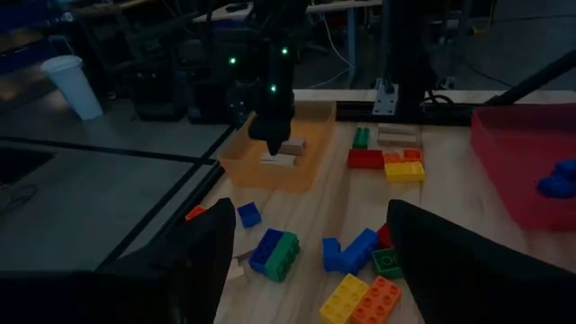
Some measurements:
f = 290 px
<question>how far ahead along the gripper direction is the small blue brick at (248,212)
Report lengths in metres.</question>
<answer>0.332</answer>
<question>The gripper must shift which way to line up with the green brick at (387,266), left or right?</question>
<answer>right</answer>
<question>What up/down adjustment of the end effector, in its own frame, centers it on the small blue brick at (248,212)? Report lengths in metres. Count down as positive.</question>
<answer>0.186</answer>
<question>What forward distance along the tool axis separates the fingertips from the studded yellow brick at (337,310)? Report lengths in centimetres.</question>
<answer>16.6</answer>
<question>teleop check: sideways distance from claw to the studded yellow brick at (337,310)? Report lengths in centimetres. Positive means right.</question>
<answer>4.5</answer>
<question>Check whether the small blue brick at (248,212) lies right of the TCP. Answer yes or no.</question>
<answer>No</answer>
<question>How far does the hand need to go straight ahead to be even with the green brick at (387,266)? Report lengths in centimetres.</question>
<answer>21.3</answer>
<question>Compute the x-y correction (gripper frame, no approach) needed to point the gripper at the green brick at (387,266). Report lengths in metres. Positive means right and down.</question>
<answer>(0.116, 0.198)</answer>
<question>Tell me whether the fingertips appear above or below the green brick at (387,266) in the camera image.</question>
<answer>Above</answer>
